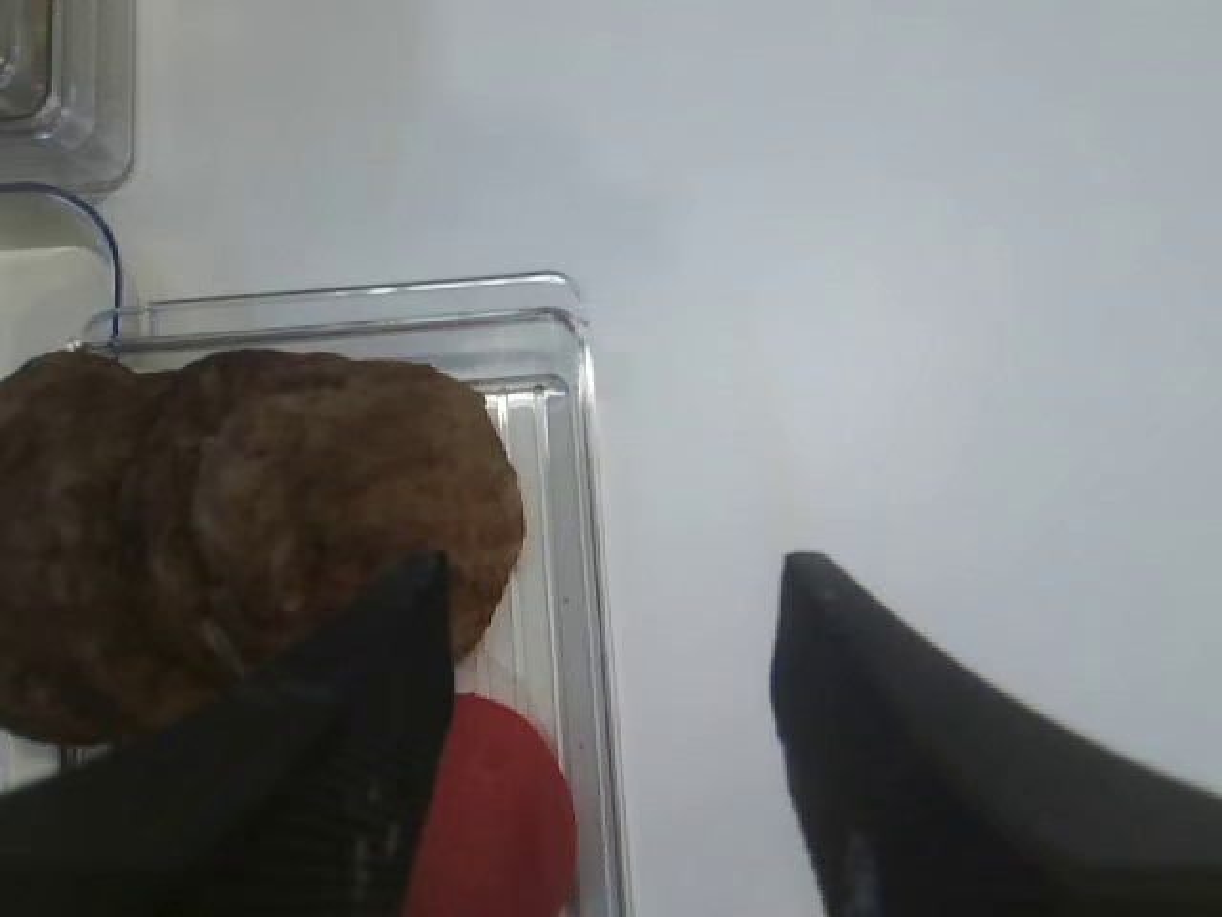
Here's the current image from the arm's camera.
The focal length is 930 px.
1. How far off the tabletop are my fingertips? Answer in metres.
0.156 m
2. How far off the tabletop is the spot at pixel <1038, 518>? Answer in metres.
0.000 m
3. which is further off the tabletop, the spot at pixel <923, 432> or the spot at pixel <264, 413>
The spot at pixel <264, 413>
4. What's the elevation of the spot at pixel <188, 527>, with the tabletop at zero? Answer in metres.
0.074 m
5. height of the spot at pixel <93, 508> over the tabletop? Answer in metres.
0.077 m
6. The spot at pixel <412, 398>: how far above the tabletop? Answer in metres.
0.045 m
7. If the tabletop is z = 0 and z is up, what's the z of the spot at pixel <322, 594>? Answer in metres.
0.058 m
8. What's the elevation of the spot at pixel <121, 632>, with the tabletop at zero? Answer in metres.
0.069 m
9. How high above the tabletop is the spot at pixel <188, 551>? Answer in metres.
0.073 m
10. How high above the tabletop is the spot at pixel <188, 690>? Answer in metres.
0.052 m
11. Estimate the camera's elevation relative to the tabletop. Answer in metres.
0.281 m
